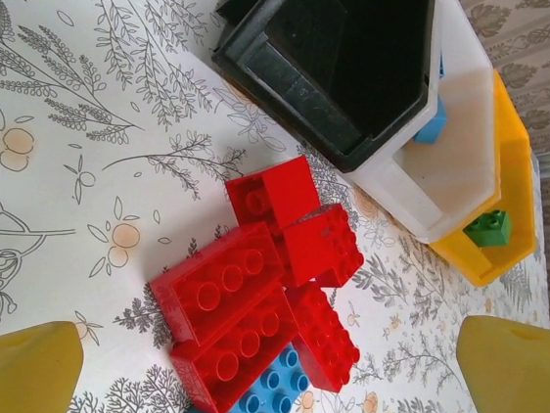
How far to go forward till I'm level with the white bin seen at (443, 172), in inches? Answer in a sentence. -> Moving straight along its axis, the tool tip reaches the level of the white bin seen at (443, 172) after 9.5 inches.
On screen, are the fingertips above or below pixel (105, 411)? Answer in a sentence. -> In the picture, the fingertips are above pixel (105, 411).
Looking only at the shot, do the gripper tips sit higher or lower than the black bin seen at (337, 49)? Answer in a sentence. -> In the shot, the gripper tips appear lower than the black bin seen at (337, 49).
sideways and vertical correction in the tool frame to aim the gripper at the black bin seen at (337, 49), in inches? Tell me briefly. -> It's 2.4 inches right and 1.7 inches up.
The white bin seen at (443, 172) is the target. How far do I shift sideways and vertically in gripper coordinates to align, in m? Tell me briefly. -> Go 0.158 meters right and 0.055 meters down.
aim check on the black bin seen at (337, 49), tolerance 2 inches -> no
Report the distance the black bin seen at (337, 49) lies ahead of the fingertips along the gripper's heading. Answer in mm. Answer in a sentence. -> The axial distance from the jaws to the black bin seen at (337, 49) is 269 millimeters.
